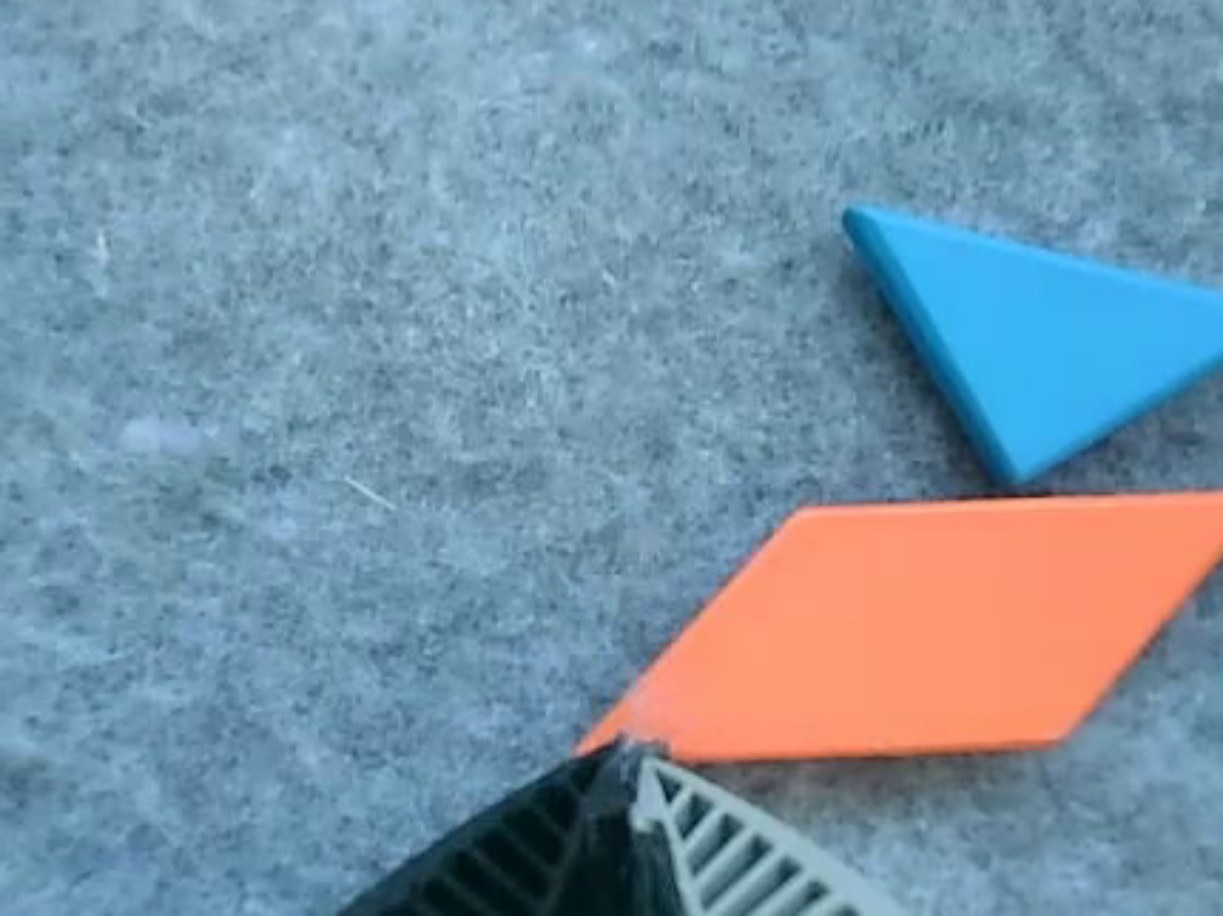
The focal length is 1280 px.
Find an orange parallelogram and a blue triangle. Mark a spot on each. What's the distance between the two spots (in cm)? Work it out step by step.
Orange parallelogram: pixel (940, 632), depth: about 12.7 cm
Blue triangle: pixel (1053, 334), depth: about 13.0 cm
Gap across the image: about 3.2 cm
Depth gap = 13.0 - 12.7 = 0.3 cm
Straight-line distance = sqrt(gap across the image^2 + depth gap^2) = sqrt(3.2^2 + 0.3^2) = 3.2 cm
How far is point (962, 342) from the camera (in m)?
0.13
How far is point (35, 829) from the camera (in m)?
0.13
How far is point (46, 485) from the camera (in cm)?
13.8
